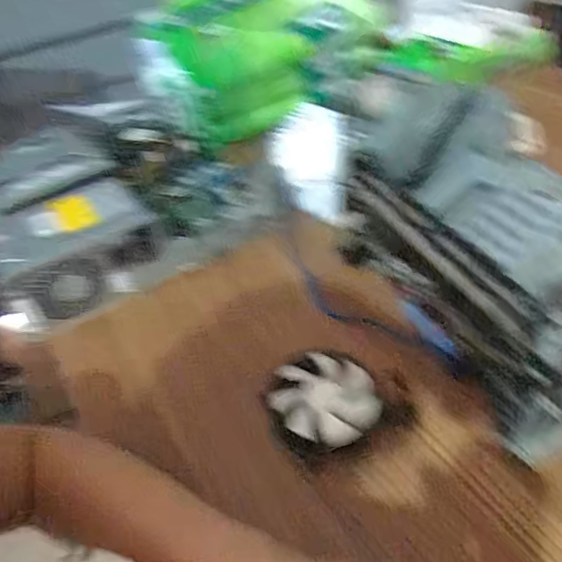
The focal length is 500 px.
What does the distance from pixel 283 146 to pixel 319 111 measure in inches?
3.21

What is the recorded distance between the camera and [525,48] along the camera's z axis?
1.048 metres

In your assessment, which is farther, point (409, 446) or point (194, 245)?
point (194, 245)

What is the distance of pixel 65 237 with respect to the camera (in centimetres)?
52.0

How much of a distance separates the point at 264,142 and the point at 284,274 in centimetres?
31.1

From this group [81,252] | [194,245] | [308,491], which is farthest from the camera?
[194,245]

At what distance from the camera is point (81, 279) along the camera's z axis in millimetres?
525

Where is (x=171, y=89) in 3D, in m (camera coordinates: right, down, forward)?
(-0.175, -0.307, 0.809)

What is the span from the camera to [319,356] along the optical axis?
0.455 m

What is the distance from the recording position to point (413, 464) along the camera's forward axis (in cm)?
40.2

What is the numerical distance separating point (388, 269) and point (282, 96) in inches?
18.42

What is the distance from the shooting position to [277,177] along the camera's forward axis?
27.01 inches

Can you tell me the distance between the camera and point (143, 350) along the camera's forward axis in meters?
0.519

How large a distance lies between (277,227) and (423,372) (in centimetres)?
25.9

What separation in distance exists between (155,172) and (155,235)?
20.2cm

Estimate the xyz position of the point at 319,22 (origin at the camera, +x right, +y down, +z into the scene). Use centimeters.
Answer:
(6.0, -40.2, 78.6)

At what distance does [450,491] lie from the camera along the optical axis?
0.390 metres

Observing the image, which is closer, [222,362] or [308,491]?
[308,491]

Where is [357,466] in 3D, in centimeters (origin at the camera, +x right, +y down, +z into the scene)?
(6.0, 14.7, 40.0)

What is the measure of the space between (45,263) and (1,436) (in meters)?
0.203

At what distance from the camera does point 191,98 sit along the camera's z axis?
79.3 centimetres

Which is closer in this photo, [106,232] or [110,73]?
[106,232]

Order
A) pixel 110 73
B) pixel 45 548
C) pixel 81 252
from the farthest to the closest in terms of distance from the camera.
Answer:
pixel 110 73 > pixel 45 548 > pixel 81 252
